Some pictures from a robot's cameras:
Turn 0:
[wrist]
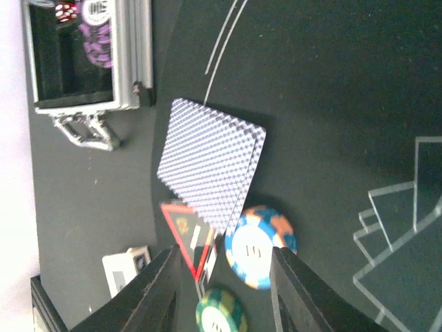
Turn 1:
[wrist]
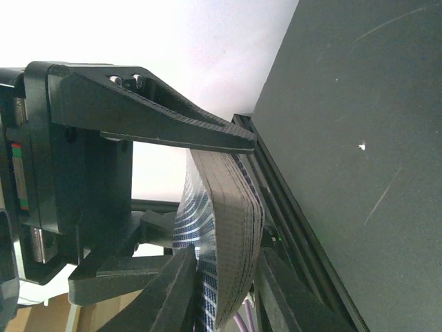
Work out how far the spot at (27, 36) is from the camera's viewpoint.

42.3 centimetres

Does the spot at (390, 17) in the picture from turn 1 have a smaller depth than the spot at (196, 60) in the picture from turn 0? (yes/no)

no

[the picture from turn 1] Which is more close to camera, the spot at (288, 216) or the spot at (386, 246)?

the spot at (386, 246)

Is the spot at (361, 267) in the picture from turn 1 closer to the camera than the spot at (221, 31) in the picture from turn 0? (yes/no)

no

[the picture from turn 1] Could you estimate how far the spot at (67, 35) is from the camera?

43.2 centimetres

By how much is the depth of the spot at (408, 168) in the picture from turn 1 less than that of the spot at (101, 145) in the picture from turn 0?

5.8 centimetres

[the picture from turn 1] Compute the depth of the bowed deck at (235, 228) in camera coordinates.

8.3 centimetres

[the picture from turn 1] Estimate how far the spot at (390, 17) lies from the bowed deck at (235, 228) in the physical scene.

27.1 centimetres

